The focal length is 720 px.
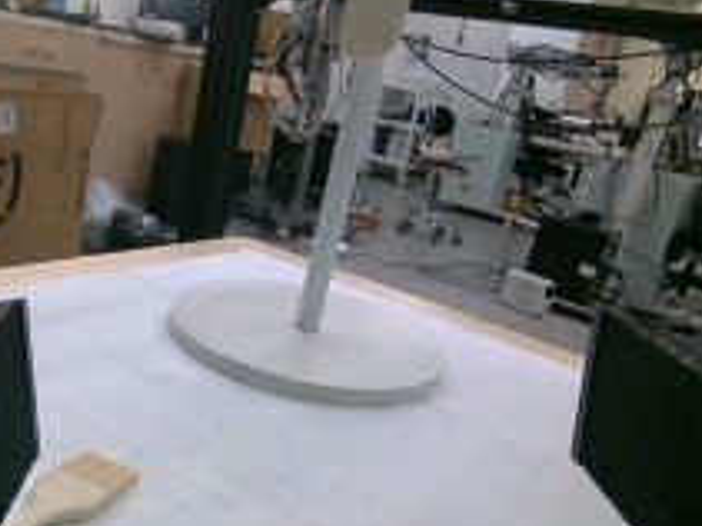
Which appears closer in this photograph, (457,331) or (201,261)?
(457,331)

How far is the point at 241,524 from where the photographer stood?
0.315m

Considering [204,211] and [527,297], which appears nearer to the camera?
[204,211]

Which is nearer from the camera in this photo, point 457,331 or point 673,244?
point 457,331

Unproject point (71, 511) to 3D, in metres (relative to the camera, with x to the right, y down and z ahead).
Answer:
(-0.117, 0.104, 0.284)

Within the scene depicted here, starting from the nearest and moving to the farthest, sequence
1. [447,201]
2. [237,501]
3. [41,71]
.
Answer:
1. [237,501]
2. [41,71]
3. [447,201]

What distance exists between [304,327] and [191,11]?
3518mm

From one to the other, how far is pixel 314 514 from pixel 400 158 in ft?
15.495

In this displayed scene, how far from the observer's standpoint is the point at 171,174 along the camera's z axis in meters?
3.338

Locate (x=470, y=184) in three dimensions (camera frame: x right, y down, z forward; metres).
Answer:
(0.780, -0.520, 5.099)

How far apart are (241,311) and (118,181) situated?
9.917 feet

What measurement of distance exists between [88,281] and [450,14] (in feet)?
2.963

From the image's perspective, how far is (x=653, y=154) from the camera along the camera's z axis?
3.437 m

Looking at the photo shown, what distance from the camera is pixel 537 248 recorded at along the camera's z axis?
327.9 centimetres

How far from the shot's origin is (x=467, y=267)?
11.861 feet

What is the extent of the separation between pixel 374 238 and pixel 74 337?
336.6 centimetres

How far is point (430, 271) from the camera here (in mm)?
3426

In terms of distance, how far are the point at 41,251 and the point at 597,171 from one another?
2.687 meters

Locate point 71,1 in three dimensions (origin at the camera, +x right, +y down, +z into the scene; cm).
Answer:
(-134.7, -126.3, 338.0)

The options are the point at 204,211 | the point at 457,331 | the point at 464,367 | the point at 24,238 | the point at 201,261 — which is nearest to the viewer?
the point at 464,367

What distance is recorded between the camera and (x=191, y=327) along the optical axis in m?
0.496

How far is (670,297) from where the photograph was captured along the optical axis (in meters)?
3.721

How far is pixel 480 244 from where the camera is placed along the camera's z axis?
4.071 m
